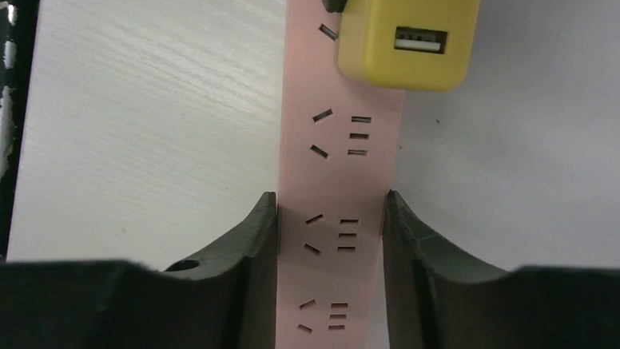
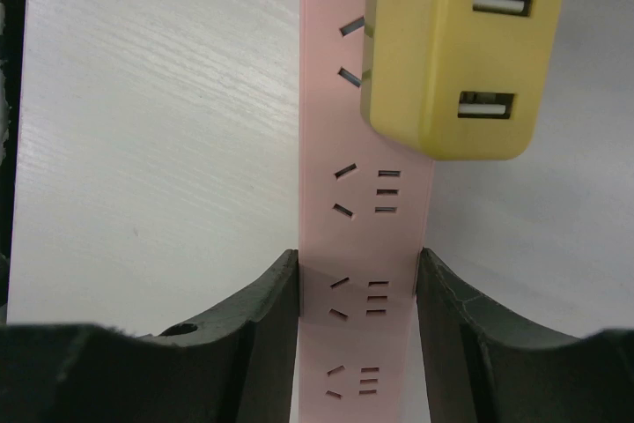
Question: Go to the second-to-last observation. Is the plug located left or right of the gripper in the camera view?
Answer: Right.

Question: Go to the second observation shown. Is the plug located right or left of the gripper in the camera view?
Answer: Right.

